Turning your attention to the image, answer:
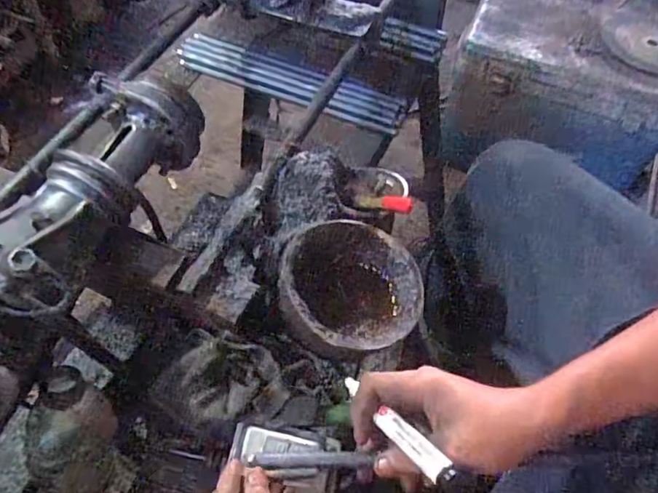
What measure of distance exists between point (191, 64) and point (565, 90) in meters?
0.814

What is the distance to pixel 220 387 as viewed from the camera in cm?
41.4

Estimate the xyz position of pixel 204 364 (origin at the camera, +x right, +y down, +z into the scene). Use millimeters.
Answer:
(-99, 94, 411)

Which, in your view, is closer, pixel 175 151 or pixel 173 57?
pixel 175 151

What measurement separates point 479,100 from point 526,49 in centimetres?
14.9

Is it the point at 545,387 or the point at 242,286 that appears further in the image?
the point at 242,286

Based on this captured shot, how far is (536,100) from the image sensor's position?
111.8 centimetres

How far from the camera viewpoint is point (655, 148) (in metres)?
1.113

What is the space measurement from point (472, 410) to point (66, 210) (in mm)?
331

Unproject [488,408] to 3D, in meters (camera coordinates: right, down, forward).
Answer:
(0.111, 0.112, 0.357)

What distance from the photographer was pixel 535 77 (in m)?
1.120

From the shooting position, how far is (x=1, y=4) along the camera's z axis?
1.431 metres

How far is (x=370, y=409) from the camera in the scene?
374 mm

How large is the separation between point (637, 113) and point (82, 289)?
1.113m

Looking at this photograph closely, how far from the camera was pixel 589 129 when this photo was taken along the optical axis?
3.636 feet

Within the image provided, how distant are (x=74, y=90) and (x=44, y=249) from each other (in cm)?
147.1

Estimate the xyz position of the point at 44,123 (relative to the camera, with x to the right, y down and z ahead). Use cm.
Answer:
(-86.2, -37.1, 156.1)

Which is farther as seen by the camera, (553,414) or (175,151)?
(175,151)

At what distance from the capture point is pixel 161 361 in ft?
1.411

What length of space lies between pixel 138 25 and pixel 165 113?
1616 mm

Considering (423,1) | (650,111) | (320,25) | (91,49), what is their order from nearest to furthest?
(320,25)
(423,1)
(650,111)
(91,49)

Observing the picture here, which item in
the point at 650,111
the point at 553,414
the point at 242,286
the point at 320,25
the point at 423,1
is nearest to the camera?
the point at 553,414

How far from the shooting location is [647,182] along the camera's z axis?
1182mm
